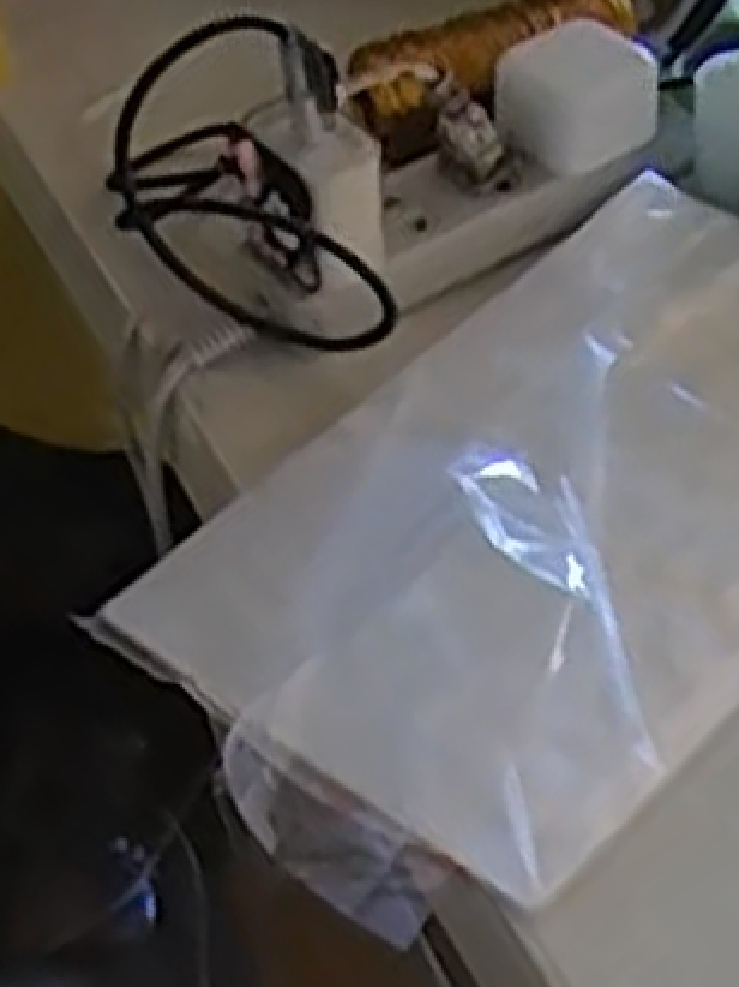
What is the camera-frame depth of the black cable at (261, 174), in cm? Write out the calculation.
Edge pixels: (261, 17), (261, 339)
Actual size across the line of sight: about 9.8 cm
Size in pixels = 339 - 17 = 322 px
Focal length: about 1680 px
Distance = focal length * actual size / size in pixels = 1680 * 9.8 / 322 = 51.1 cm
